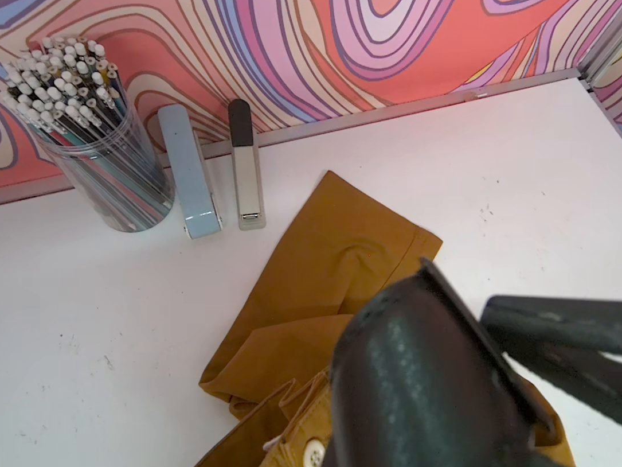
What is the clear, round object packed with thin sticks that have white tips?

It is a clear plastic container full of pencils.

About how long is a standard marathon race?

About 42 kilometres

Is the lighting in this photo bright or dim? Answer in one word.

Bright

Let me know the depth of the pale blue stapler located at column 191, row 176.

I'd estimate 0.461 m.

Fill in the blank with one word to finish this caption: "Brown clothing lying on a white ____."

Table

